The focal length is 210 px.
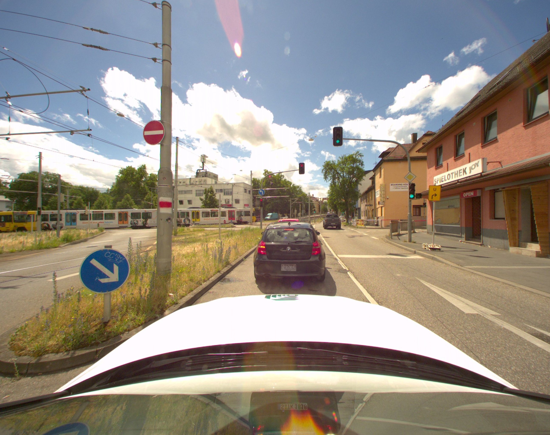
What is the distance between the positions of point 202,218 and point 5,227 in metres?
29.0

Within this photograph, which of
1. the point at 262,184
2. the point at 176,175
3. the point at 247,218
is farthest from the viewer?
the point at 262,184

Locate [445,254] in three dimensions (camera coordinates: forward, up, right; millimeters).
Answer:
(7414, -1374, 6005)

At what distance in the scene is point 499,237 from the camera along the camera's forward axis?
8.89 m

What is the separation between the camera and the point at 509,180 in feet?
26.4

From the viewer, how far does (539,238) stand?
22.9ft

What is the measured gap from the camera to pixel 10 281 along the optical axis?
16.9 ft

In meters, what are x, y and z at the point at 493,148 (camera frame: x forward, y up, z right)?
(9.21, 2.98, 9.62)

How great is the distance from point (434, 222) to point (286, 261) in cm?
1467

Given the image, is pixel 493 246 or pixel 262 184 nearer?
pixel 493 246

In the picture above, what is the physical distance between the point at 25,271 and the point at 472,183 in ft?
56.5

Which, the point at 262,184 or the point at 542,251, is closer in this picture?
the point at 542,251

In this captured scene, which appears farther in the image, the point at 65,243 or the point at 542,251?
the point at 65,243

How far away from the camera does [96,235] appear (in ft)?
59.2

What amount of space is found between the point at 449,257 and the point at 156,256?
8.80 metres

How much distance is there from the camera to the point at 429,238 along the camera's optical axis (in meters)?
12.6

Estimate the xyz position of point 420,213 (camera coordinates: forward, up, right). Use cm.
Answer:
(2595, 31, 1785)

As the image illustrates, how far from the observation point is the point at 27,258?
8294mm

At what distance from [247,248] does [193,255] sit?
2.62m

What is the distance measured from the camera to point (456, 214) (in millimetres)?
11969

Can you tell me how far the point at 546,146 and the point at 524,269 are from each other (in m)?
4.78

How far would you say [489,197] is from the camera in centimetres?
946

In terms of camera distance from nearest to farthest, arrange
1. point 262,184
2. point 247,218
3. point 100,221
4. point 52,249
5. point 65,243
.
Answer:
point 52,249, point 65,243, point 100,221, point 247,218, point 262,184
